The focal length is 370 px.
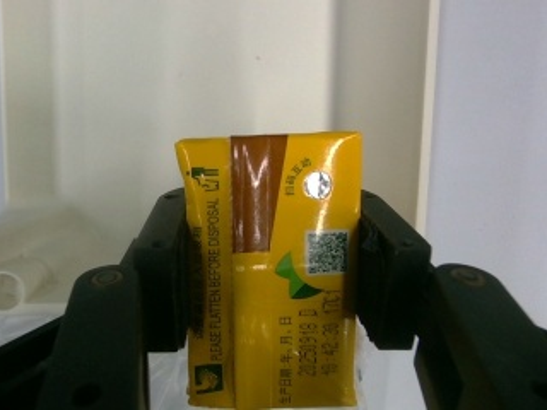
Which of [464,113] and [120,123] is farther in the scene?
[464,113]

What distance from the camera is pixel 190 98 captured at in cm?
22.5

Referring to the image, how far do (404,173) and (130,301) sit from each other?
14.7 cm

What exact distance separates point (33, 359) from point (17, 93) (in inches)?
7.41

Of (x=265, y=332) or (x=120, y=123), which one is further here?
(x=120, y=123)

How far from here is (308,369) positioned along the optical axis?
0.089 m

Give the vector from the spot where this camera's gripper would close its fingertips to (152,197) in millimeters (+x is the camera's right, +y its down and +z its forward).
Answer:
(-75, -11, 113)

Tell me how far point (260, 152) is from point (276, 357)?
4.8cm

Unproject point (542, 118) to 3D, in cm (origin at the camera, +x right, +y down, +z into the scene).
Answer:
(18.1, -5.8, 26.4)

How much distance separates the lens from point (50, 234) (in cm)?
19.3

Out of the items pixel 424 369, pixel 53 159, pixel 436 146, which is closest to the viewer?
pixel 424 369

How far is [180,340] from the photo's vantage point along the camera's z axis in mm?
76

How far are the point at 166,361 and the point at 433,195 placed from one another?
0.206 metres

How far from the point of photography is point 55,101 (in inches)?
8.38

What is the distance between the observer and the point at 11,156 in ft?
0.626

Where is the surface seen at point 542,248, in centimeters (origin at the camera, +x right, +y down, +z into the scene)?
(18.7, 3.1, 27.3)

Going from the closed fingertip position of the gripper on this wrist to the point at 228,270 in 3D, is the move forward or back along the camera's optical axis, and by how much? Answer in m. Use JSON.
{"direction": "back", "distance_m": 0.029}

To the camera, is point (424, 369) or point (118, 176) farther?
point (118, 176)

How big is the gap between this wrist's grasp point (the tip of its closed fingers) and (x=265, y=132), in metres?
0.131

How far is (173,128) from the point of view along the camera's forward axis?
0.225 m

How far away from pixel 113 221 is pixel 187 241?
161 millimetres

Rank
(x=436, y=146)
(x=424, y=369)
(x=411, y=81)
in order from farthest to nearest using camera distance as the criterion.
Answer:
(x=436, y=146) > (x=411, y=81) > (x=424, y=369)

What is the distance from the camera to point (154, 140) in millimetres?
224

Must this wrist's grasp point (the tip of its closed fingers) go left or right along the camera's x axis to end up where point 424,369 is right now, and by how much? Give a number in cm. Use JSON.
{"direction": "right", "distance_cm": 2.9}

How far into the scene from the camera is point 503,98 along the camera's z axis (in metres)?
0.258

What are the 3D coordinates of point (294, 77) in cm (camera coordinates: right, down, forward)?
(1.3, -8.0, 23.4)

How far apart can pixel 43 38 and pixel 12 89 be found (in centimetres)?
3.9
